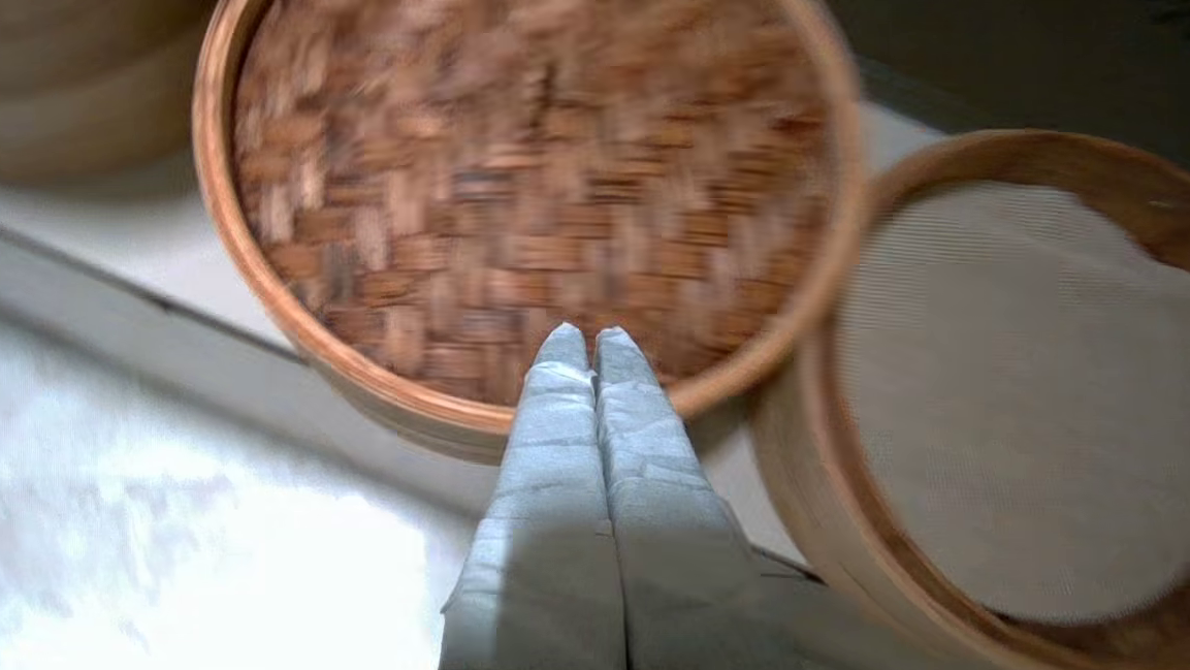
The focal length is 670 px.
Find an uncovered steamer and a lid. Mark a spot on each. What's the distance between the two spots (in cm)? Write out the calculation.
Uncovered steamer: at (1003, 393), depth ≈ 33.1 cm
Lid: at (529, 186), depth ≈ 27.7 cm
Offset across the image ≈ 25.2 cm
Depth offset = 33.1 - 27.7 = 5.4 cm
Total distance = √(offset across the image² + depth offset²) = √(25.2² + 5.4²) = 25.8 cm
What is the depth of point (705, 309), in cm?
27.0
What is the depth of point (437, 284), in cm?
26.7
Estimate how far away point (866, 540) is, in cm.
28.4
